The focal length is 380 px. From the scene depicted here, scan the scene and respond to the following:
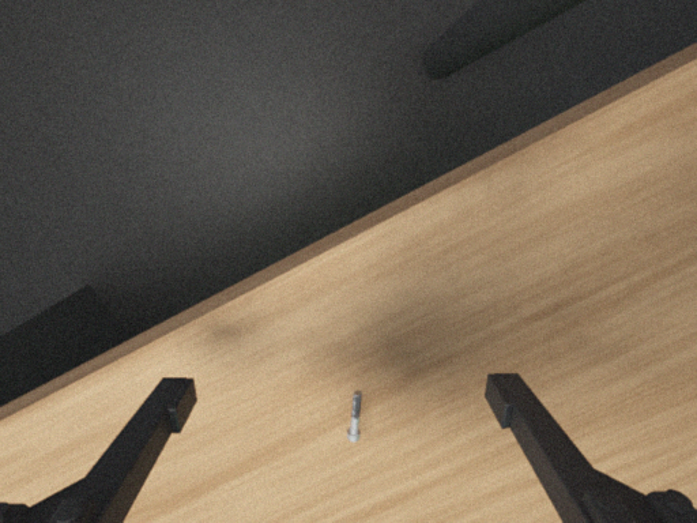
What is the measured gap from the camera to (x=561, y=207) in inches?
6.06

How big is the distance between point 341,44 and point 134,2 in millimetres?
509

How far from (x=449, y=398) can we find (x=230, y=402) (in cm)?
10.2

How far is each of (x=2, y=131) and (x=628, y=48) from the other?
167.3 centimetres

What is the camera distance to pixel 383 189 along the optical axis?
1.09 meters

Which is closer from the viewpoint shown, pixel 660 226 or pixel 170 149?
pixel 660 226

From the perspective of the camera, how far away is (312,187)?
1071 mm

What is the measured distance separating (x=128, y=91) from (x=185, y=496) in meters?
1.08

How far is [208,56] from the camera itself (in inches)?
37.70

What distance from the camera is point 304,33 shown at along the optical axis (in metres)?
0.96

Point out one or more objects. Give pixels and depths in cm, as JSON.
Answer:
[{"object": "bolt", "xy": [355, 411], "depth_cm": 17.1}]

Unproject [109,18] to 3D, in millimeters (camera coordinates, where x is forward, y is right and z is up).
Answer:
(920, -584, 594)

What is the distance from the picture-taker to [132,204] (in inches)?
41.51

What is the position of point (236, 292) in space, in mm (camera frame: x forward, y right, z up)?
(169, -50, -14)

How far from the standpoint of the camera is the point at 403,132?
104.3cm

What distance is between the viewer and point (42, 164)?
3.308 feet

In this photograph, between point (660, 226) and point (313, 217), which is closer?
point (660, 226)

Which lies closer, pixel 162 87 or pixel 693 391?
pixel 693 391
